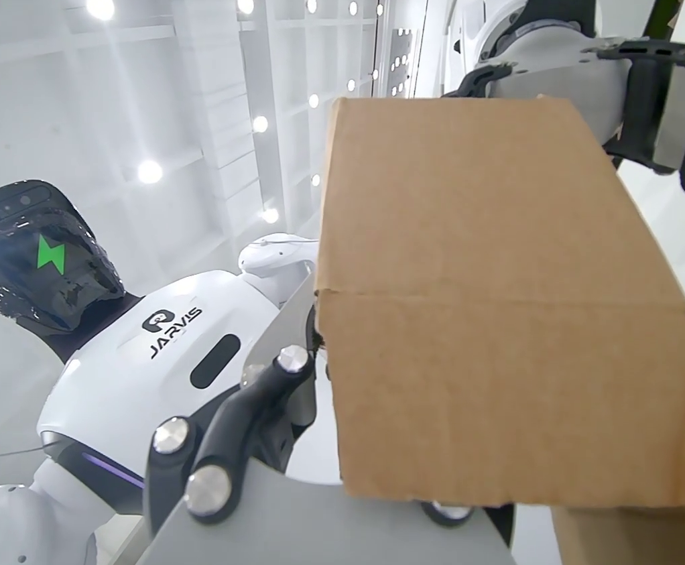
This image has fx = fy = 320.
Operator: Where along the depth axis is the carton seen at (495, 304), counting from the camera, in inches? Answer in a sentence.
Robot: In camera coordinates, the carton seen at (495, 304) has a depth of 2.3 in.
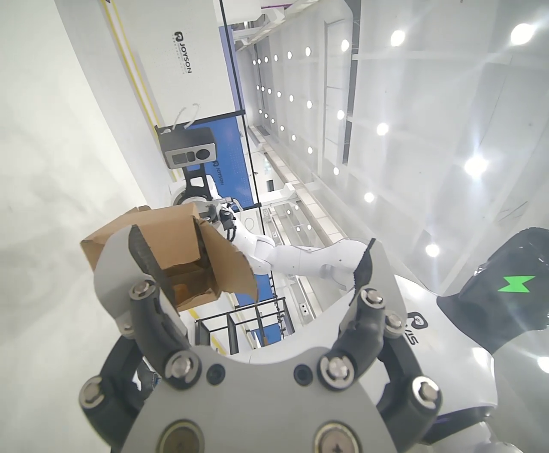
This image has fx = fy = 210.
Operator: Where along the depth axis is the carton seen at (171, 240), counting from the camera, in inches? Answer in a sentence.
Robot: In camera coordinates, the carton seen at (171, 240) has a depth of 5.9 in.
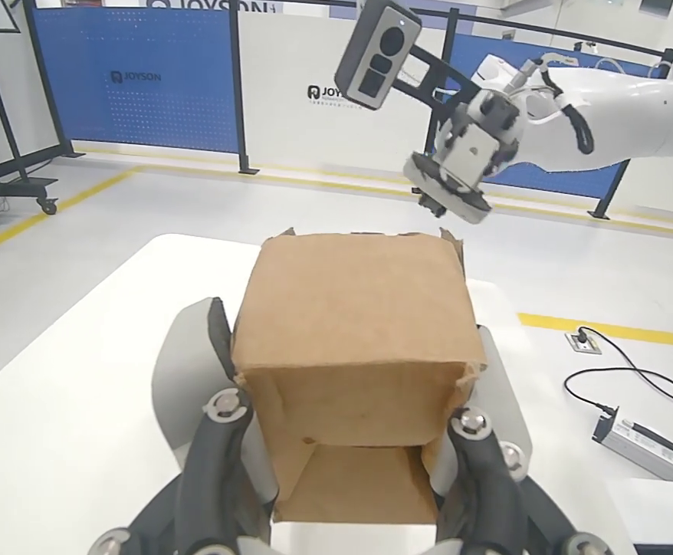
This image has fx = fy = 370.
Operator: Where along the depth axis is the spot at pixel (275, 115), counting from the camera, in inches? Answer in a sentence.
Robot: In camera coordinates, the spot at pixel (275, 115) has a depth of 114.5 in.
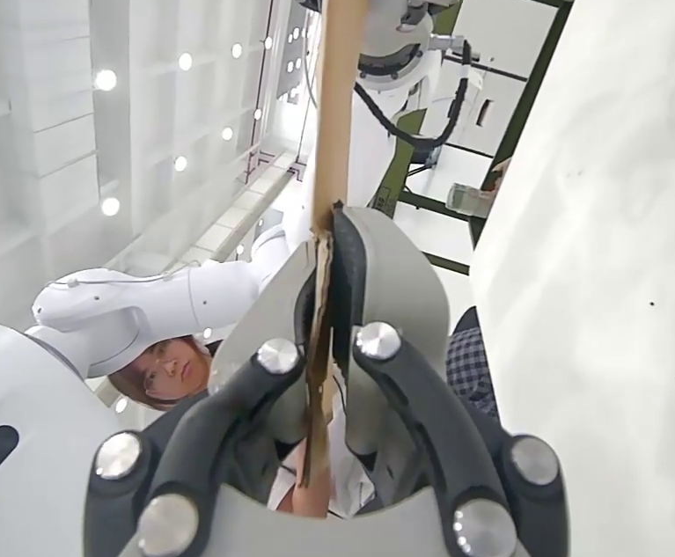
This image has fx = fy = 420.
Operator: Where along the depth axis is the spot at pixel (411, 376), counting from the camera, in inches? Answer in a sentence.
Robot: In camera coordinates, the spot at pixel (411, 376) has a depth of 3.2 in.
